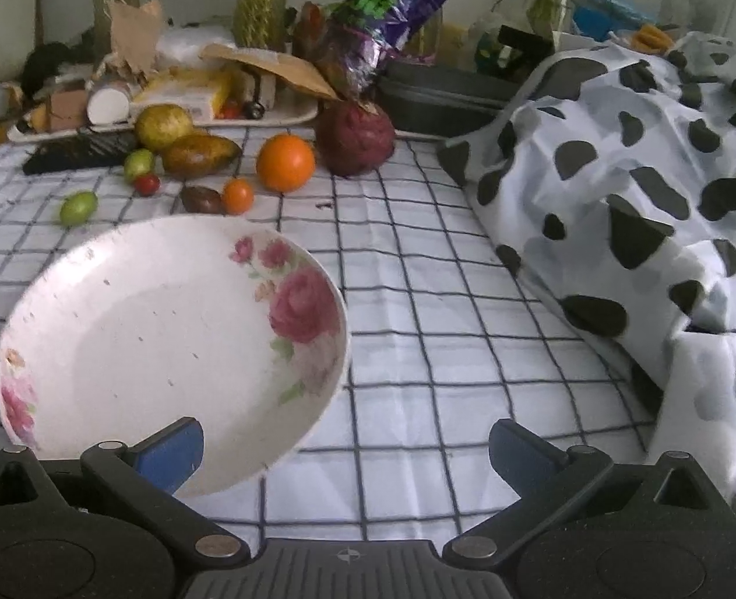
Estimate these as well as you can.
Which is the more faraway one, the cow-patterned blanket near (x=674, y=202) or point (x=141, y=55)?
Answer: point (x=141, y=55)
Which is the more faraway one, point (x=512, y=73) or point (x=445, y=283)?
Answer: point (x=512, y=73)
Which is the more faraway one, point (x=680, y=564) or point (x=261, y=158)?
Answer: point (x=261, y=158)
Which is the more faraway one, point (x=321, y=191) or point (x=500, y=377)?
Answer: point (x=321, y=191)
